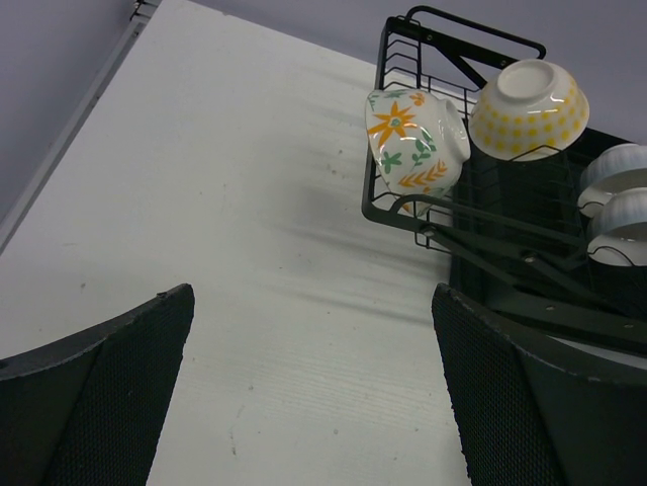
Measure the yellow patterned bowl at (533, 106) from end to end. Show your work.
Real span ~ 9.7 cm
Edges: (494, 79), (559, 149)
Apparent span = sqrt((559 - 494)**2 + (149 - 79)**2) = 96 px
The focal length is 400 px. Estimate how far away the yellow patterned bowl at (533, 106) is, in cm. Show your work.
Depth = focal length * real span / apparent span = 400 * 9.7 / 96 = 40.4 cm
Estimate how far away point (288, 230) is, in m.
0.47
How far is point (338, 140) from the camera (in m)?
0.55
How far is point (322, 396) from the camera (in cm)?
39.5
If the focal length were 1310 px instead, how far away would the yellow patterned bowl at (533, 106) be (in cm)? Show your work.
Depth = focal length * real span / apparent span = 1310 * 9.7 / 96 = 132.4 cm
